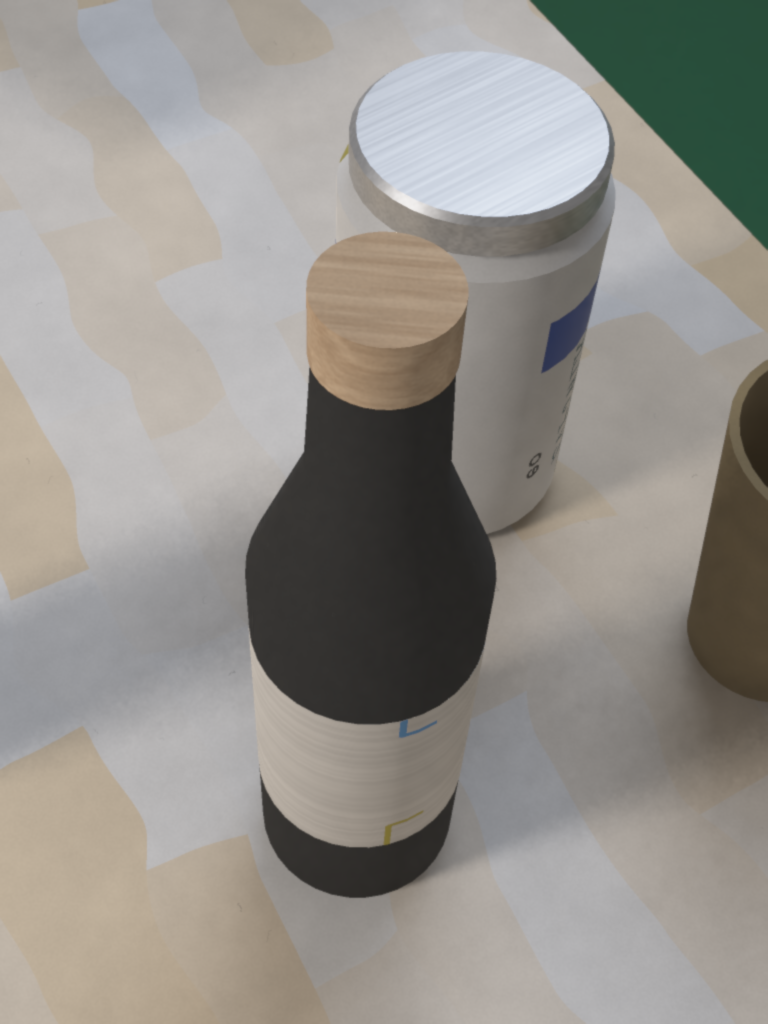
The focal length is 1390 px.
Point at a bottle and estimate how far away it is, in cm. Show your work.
Position in the image: (370, 579)
Edge pixels: (245, 573), (494, 556)
Apparent span = √((494 - 245)² + (573 - 556)²) = 250 px
Actual span ≈ 5.8 cm
Depth = focal length · actual span / apparent span = 1390 · 5.8 / 250 = 32.2 cm
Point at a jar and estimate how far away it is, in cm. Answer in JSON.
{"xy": [513, 233], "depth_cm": 38.6}
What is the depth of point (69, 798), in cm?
44.2
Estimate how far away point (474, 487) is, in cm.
47.5
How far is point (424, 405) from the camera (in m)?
0.265
